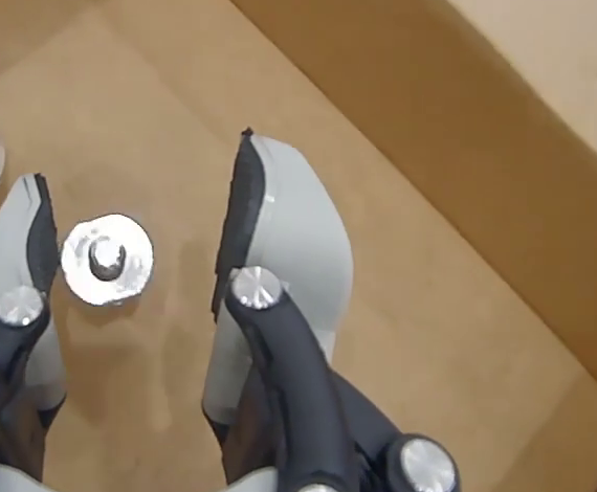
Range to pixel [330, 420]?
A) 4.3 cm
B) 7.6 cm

B

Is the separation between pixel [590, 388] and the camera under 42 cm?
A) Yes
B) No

A

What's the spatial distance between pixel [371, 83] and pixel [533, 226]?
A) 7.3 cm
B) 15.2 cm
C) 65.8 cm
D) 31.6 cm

A

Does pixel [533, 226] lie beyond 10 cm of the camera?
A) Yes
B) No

A

